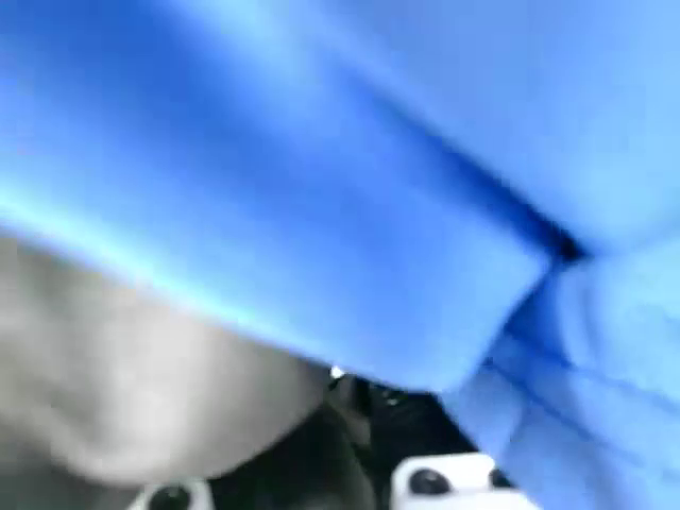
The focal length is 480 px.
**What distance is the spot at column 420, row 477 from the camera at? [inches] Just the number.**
2.9

